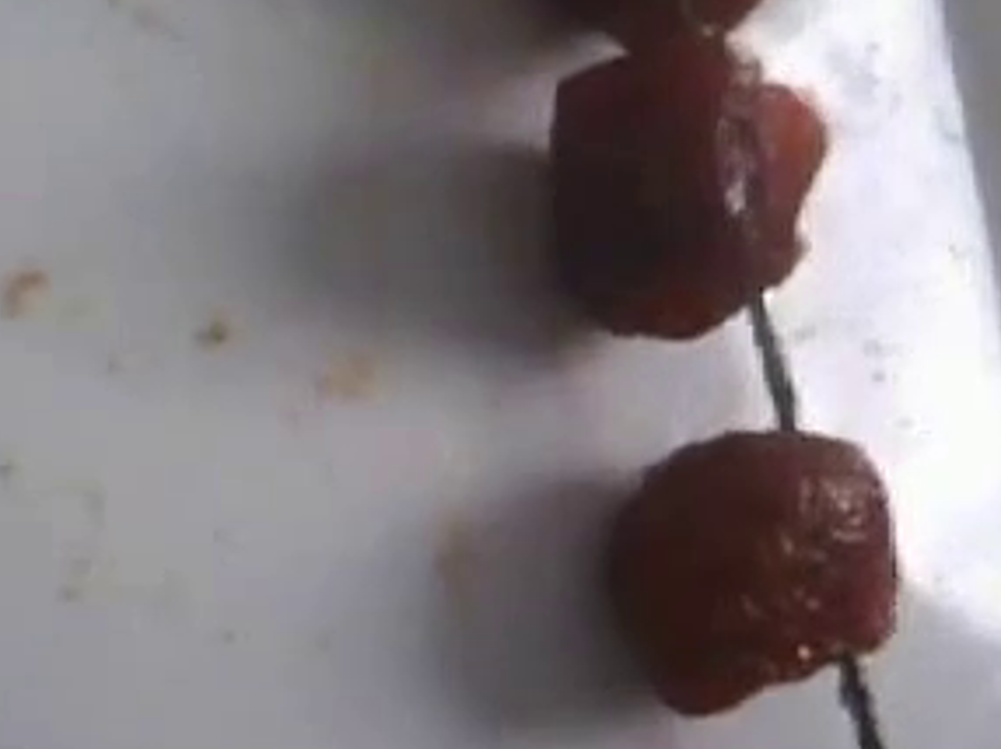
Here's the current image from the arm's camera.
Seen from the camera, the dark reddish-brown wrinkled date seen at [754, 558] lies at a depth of 15 cm.
